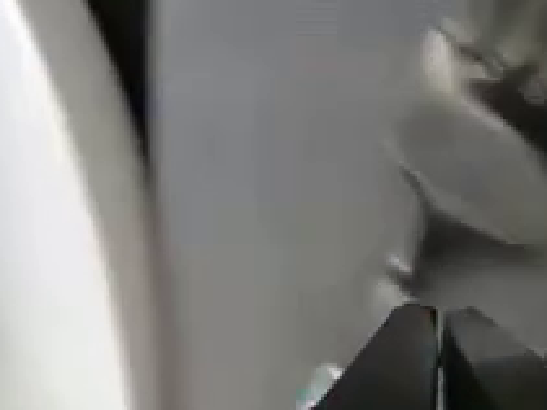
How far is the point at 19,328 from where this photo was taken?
7.01 inches

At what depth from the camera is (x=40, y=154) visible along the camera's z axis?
157mm

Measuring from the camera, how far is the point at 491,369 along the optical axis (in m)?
0.083

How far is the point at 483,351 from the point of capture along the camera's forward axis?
3.47 inches

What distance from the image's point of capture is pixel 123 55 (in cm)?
14.7

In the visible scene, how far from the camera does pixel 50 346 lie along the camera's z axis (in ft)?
0.566

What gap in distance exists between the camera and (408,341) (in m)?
0.092
